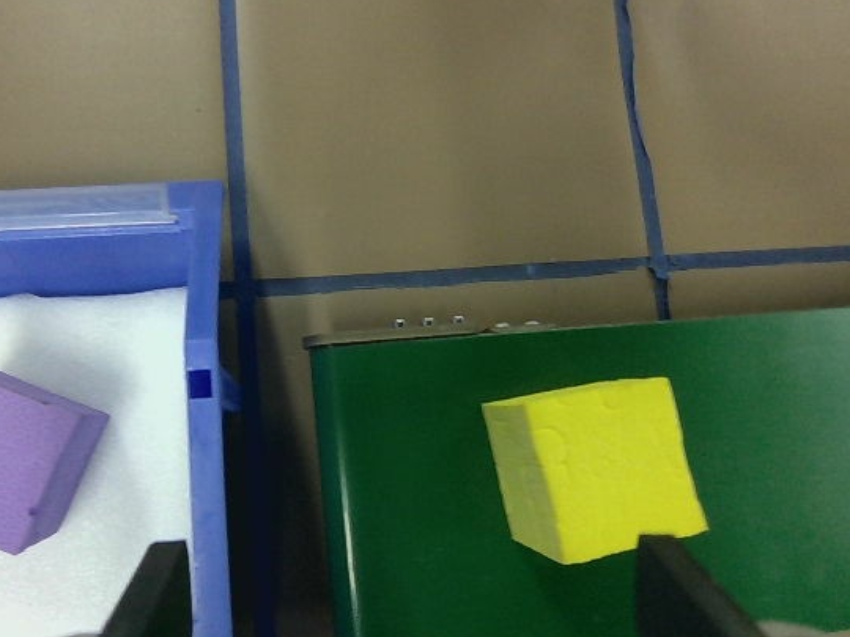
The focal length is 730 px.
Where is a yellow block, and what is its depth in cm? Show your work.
Location: (592, 469)
Edges: (500, 490), (683, 449)
Apparent size = sqrt((683 - 500)**2 + (490 - 449)**2) = 188 px
Physical size ~ 7.8 cm
Depth = focal length * physical size / apparent size = 730 * 7.8 / 188 = 30.3 cm
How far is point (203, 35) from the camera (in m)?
0.429
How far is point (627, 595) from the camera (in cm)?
32.5
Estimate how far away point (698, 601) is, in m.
0.115
